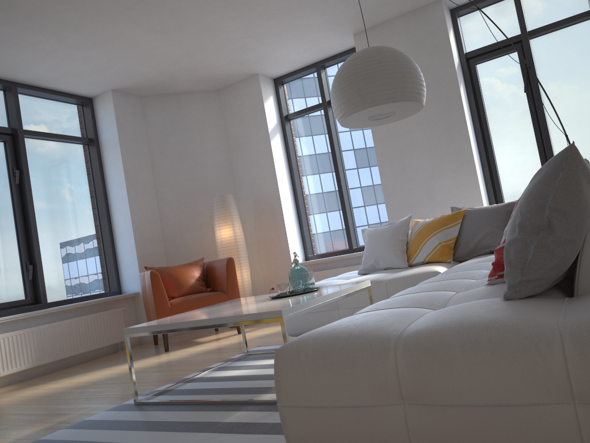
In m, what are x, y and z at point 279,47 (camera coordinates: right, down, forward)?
(-0.17, -1.94, 5.68)

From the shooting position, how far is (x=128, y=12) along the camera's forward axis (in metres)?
4.42

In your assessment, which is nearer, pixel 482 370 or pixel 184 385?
pixel 482 370

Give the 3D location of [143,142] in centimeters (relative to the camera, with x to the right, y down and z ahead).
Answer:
(-188, -97, 632)

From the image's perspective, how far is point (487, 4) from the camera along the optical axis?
17.7 ft

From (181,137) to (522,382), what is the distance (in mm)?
5819

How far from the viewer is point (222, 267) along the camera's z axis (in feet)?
17.5

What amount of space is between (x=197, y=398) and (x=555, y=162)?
2.16 meters

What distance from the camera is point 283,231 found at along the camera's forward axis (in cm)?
624

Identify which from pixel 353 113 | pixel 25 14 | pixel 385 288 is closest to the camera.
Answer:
pixel 353 113

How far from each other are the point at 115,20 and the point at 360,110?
2.69 meters

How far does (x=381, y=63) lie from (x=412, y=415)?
7.17 feet

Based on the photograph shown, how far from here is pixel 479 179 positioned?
514 centimetres

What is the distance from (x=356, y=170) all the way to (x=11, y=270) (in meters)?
3.92

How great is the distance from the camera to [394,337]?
143 cm

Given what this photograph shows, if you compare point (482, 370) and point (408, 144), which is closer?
point (482, 370)

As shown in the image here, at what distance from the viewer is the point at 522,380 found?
1.22 metres

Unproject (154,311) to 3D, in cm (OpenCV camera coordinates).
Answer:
(-136, 86, 492)

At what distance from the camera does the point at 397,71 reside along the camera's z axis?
299cm

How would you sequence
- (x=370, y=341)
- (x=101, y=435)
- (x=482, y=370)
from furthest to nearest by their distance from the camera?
(x=101, y=435) > (x=370, y=341) > (x=482, y=370)

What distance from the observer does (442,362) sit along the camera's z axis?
1.32 metres

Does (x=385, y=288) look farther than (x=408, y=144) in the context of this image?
No

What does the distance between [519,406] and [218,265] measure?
4438 mm
